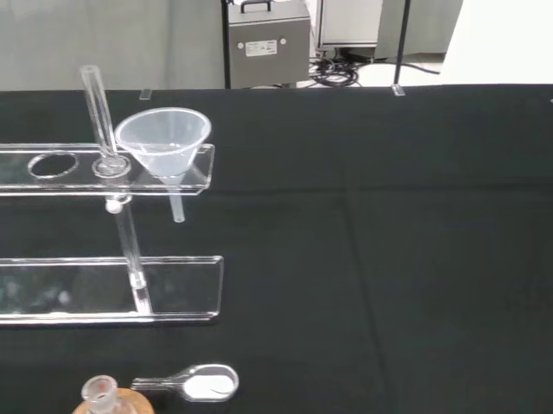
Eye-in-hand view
Tell me the distance between the camera and the spot at <256, 72>. Use cm. Format: JSON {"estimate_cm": 198}
Tell me how far into the scene the spot at <509, 392> sits, measured from the camera. Use cm. Format: JSON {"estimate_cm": 54}
Range to the spot at <104, 38> in cm? Format: JSON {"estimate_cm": 148}
Length of the straight line joining the spot at <175, 325> and the spot at <509, 392> in cm? Format: JSON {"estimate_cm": 36}
Between the spot at <104, 38> and the spot at <256, 72>, how far is it in cm? Format: JSON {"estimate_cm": 64}
Relative to the camera, is the spot at <175, 325> farther off than the spot at <200, 16>? Format: JSON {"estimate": false}
How far into the scene is the spot at <359, 21>, counting from the camera in cm? Format: JSON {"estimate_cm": 229}
